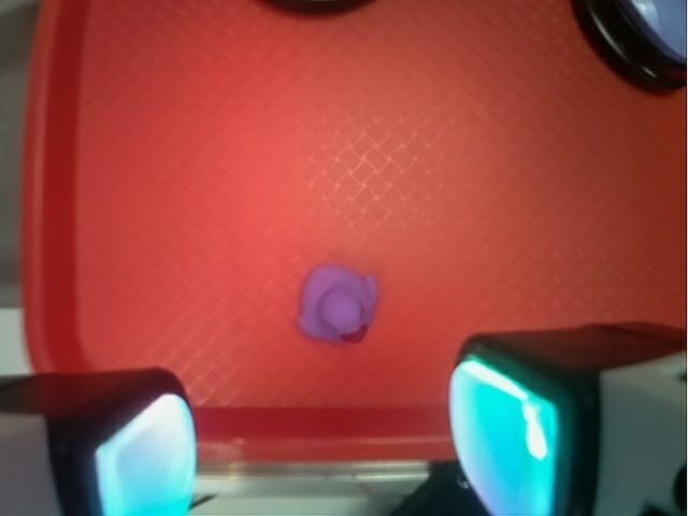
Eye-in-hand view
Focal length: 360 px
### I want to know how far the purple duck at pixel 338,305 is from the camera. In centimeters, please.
13.3 centimeters.

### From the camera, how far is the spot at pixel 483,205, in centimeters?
15.9 centimeters.

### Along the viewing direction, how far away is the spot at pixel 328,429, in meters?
0.150 meters.

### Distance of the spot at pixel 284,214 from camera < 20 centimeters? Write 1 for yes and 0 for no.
1

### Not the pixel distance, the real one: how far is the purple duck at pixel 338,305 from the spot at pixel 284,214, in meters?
0.051 meters.

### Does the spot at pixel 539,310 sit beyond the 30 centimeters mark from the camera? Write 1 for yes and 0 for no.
0

